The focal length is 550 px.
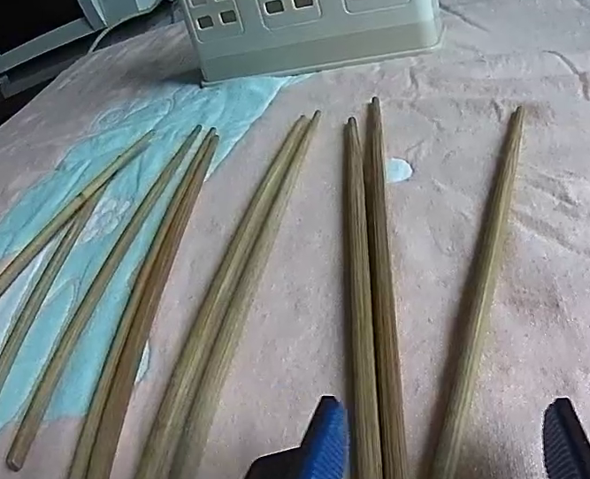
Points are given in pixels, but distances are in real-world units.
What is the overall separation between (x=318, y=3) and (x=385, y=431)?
0.981 ft

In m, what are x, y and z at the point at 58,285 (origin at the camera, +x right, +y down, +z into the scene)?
(-0.129, 0.022, 0.274)

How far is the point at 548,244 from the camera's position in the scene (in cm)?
18.4

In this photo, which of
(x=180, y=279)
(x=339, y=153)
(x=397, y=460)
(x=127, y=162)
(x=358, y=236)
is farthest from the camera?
(x=127, y=162)

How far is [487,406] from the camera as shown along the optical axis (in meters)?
0.144

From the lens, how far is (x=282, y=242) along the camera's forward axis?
235mm

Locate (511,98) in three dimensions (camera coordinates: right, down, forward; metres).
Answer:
(0.114, -0.079, 0.273)

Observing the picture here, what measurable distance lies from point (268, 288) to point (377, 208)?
0.056m

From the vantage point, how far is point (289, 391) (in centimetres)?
17.4

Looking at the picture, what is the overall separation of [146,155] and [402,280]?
22.3cm

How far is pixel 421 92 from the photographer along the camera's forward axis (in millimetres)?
307

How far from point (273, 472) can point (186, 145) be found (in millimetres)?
275

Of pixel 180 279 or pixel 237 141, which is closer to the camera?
pixel 180 279

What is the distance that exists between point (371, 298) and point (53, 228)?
0.225 meters

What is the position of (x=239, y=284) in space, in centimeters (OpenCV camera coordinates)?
(-2.2, 1.7, 21.7)

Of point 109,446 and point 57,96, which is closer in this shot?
point 109,446

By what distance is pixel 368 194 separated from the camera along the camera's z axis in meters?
0.239

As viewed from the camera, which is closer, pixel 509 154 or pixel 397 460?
pixel 397 460

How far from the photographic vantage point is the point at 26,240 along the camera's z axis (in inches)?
12.94

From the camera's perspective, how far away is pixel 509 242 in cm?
19.2

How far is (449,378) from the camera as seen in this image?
15.7cm

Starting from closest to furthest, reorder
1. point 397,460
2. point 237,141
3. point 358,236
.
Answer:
point 397,460
point 358,236
point 237,141

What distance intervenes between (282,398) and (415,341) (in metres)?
0.047
